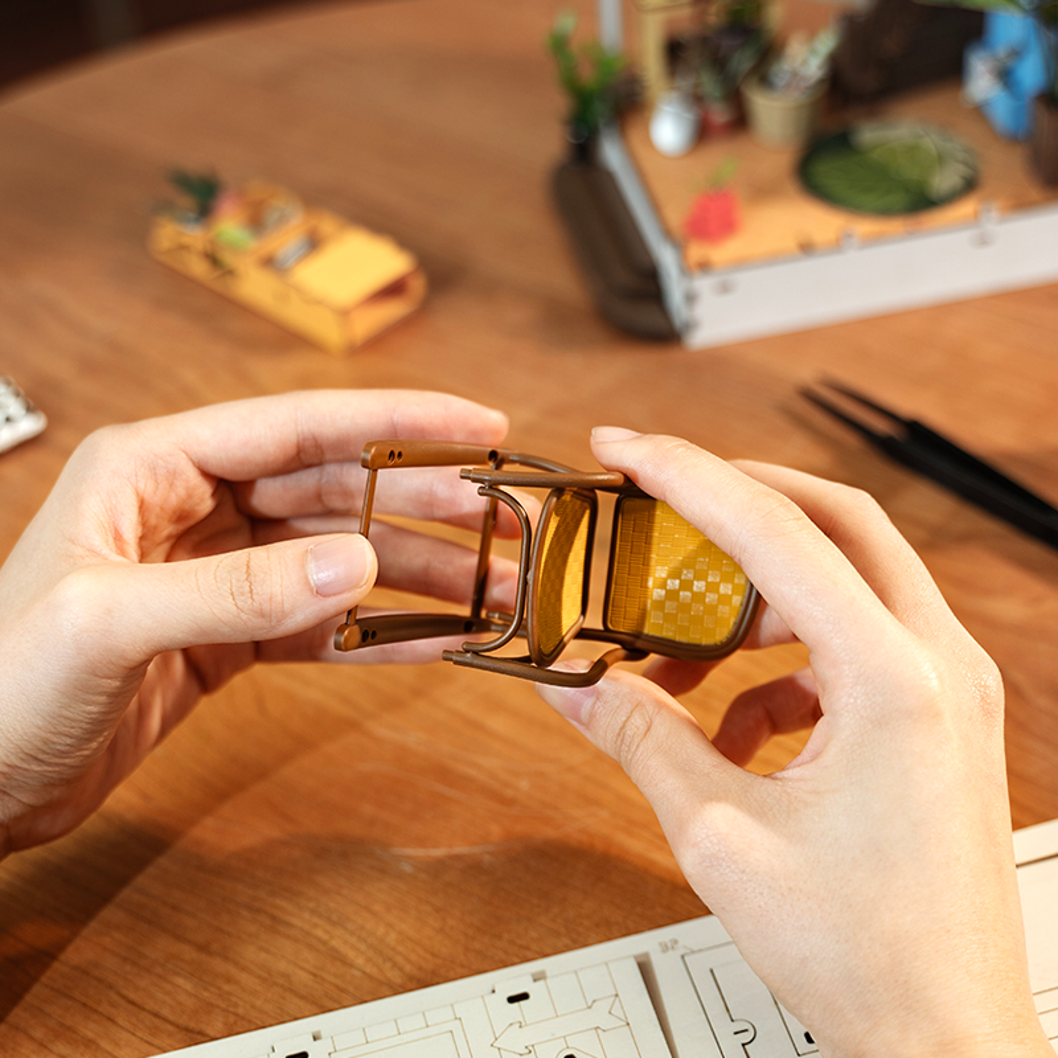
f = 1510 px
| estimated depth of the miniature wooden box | 16.8 inches |
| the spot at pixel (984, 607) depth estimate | 13.6 inches |
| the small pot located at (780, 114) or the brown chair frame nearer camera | the brown chair frame |
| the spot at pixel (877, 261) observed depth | 16.1 inches |
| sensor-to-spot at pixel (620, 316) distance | 16.4 inches |
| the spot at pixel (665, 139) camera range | 17.3 inches |
